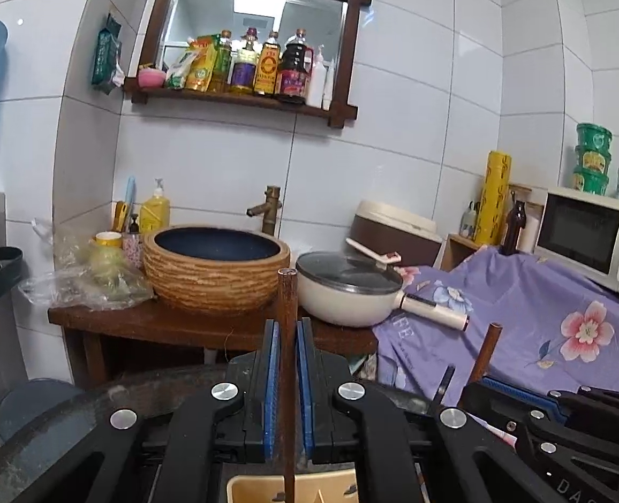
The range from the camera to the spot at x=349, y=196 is 115 cm.
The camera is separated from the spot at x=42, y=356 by 65 cm.
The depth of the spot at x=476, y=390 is 14 cm.
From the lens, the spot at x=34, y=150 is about 53 cm away.
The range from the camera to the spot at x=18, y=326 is 62 cm.
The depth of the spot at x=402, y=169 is 117 cm.
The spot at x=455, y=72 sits 110 cm from the camera.
